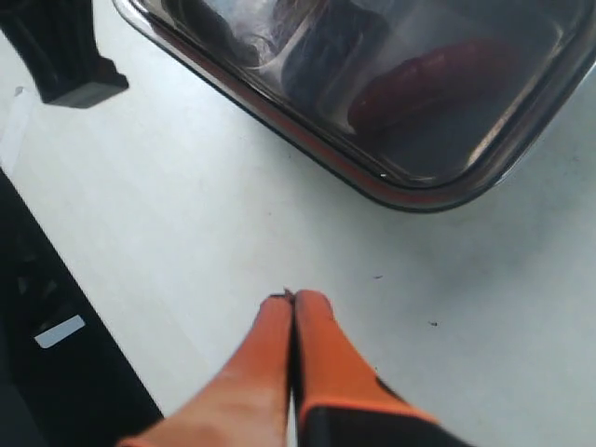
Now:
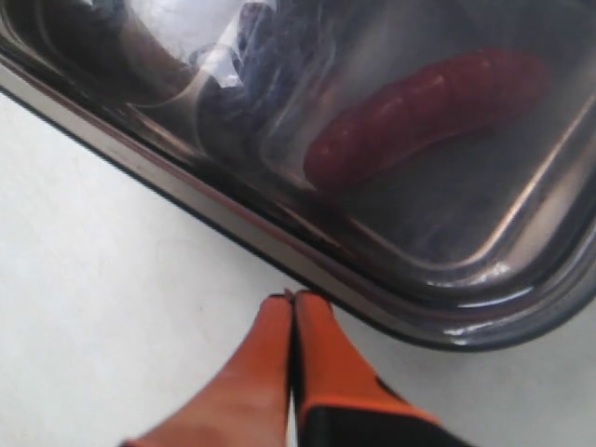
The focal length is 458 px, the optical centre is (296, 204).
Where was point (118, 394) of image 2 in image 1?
[209, 270]
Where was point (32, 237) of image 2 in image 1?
[151, 162]
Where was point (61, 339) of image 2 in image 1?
[170, 233]
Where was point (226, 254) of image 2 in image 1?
[289, 177]
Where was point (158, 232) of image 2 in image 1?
[241, 161]
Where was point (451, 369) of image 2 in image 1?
[440, 255]
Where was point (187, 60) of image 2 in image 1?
[268, 42]
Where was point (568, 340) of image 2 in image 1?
[521, 237]
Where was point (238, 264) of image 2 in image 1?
[297, 184]
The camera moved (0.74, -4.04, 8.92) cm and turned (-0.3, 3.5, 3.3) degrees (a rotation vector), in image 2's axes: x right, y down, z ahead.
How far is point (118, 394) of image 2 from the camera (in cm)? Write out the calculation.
Match in image 1: (209, 270)
Lens distortion: small
With the camera's turn undone = (209, 270) rotated by (0.3, -3.5, -3.3) degrees = (184, 274)
Disparity in y = 274 - 394 = -120 px
Pixels from centre = 274 - 204 = 70 px
Depth = (focal length × move down - pixels from centre × move ahead) / disparity = (458 × (-4.04) - 70 × 8.92) / (-120) = (-1850.32 - 624.4) / (-120) = -2474.72 / (-120) = 20.6 cm
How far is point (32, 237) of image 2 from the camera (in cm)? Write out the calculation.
Match in image 1: (151, 162)
Lens distortion: small
With the camera's turn undone = (151, 162) rotated by (0.3, -3.5, -3.3) degrees = (117, 168)
Disparity in x = 117 - 32 = 85 px
Pixels from centre = 117 - 296 = -179 px
Depth = (focal length × move right - pixels from centre × move ahead) / disparity = (458 × 0.74 - (-179) × 8.92) / 85 = (338.92 - (-1596.68)) / 85 = 1935.6 / 85 = 22.8 cm
